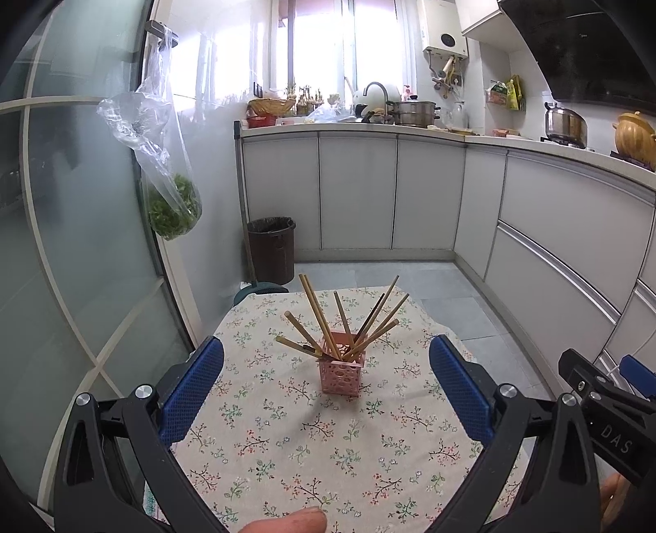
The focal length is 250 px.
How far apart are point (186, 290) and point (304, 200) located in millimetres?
911

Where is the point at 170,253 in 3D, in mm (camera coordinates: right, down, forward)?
(-345, -33, 475)

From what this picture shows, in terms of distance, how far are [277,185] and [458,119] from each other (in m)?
1.379

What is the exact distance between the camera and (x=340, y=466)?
0.300 m

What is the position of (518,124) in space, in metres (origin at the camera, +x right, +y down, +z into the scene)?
(1.320, -0.999, 1.158)

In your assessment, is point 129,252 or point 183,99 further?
point 183,99

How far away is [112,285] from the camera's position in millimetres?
306

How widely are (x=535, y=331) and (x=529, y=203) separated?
48.6cm

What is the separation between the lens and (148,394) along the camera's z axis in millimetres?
61

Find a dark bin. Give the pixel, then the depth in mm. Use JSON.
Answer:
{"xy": [272, 247], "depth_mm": 1164}

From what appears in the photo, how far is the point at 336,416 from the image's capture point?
388 mm

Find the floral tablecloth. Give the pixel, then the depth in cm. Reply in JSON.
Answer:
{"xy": [287, 443], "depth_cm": 33.8}

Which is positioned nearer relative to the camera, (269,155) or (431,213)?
(269,155)

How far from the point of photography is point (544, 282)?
2.159ft

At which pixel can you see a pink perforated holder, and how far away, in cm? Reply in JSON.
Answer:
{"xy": [340, 371], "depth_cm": 39.3}

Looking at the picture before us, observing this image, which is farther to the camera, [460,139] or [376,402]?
[460,139]

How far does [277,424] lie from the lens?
14.54 inches

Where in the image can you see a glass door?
[61,246]

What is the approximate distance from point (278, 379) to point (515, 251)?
99.4 cm

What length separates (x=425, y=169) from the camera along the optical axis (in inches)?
48.24

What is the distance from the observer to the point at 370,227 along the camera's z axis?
1.395 meters
